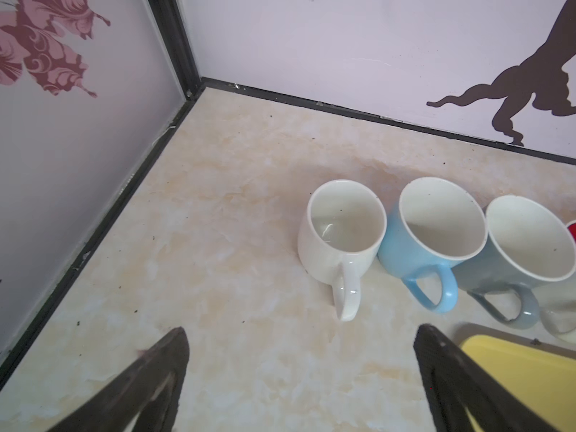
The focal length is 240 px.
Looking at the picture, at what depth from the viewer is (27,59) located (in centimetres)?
26.3

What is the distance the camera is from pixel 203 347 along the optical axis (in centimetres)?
26.7

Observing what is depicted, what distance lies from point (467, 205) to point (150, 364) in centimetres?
27.7

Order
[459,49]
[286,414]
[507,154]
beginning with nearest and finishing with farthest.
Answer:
[286,414], [459,49], [507,154]

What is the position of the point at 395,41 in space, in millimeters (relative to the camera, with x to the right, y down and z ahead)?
(169, -257, 358)

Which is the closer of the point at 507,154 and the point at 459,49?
the point at 459,49

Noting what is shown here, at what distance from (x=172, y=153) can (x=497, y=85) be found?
53.5cm

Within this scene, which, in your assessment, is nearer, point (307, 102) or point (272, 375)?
point (272, 375)

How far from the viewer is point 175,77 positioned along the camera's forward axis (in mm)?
463

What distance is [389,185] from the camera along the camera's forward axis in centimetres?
36.2

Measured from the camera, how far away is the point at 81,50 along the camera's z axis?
1.009 ft

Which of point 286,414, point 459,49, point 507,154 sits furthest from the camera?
point 507,154

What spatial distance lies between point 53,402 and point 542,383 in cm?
48.6

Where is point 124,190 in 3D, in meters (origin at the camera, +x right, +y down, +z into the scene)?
(-0.262, -0.039, 0.402)

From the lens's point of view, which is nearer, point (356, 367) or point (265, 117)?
point (356, 367)

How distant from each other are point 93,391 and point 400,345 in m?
0.313

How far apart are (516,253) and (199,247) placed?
371 mm

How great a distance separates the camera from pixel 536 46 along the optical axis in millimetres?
317

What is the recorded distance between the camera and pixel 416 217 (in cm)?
28.5

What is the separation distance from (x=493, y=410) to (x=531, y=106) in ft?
1.738

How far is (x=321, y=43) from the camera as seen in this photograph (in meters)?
0.386

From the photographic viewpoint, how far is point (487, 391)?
60 millimetres

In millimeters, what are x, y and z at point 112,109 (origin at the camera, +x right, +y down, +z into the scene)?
(-257, -148, 364)
